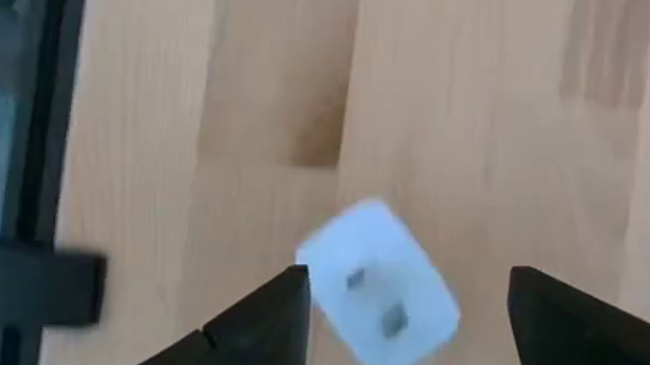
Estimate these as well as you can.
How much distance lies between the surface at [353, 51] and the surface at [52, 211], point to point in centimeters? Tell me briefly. About 11.8 centimeters.
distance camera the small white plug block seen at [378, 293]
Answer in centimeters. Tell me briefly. Somewhere near 15.9 centimeters.
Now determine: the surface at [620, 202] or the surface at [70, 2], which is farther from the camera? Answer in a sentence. The surface at [70, 2] is the more distant one.
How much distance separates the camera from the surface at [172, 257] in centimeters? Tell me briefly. Looks like 17.7 centimeters.
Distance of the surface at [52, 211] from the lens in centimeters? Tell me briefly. 18.2 centimeters.
